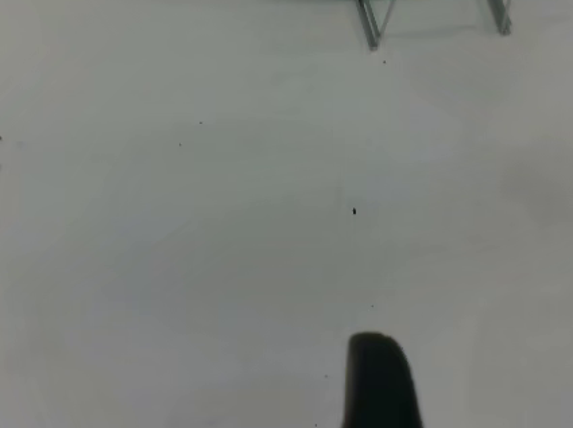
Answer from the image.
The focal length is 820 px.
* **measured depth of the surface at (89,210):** 48.0 centimeters.
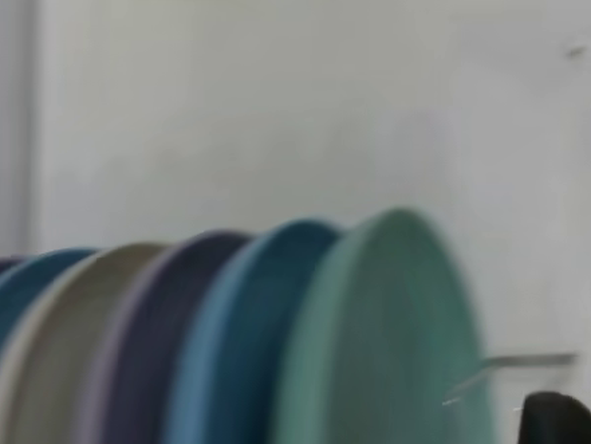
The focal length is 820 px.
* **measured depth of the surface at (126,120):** 52.6 centimeters.
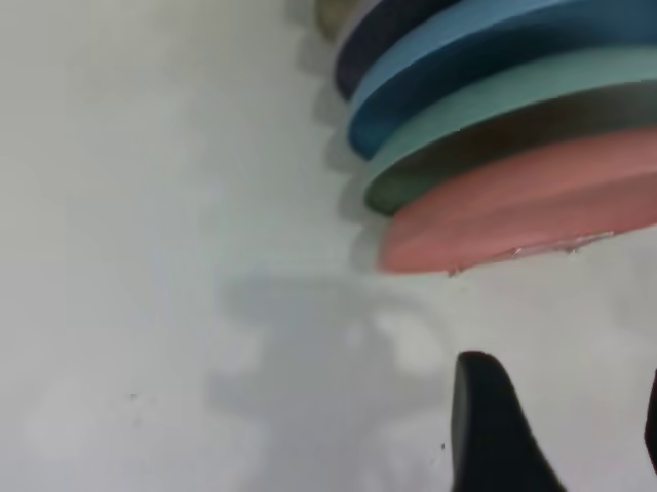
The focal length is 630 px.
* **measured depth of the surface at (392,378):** 44.5 centimeters.
